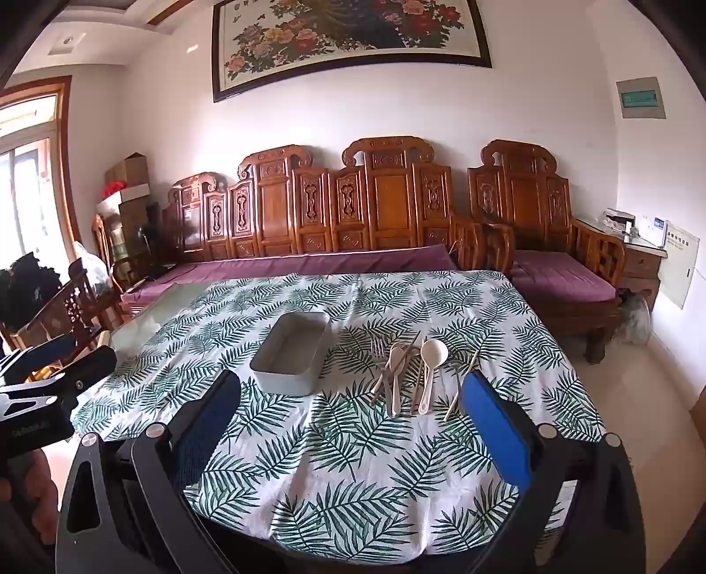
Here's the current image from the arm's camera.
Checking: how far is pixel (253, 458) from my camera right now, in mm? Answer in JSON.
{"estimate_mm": 347}
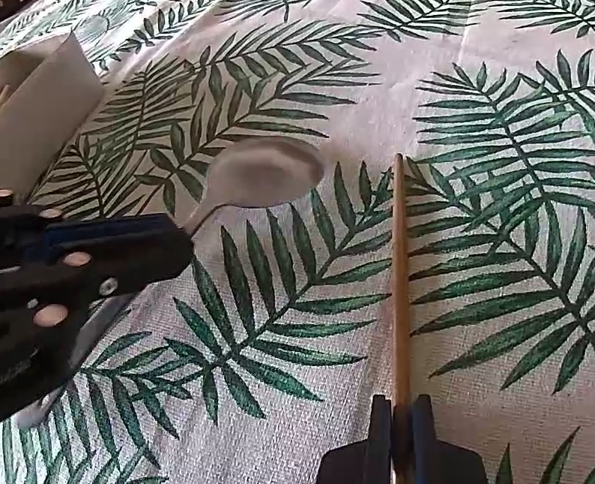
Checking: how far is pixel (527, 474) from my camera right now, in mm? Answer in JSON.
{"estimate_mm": 102}
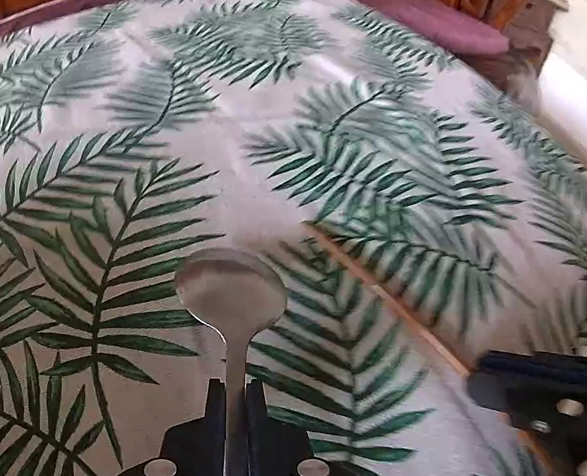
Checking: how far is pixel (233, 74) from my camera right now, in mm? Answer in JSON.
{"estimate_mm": 280}
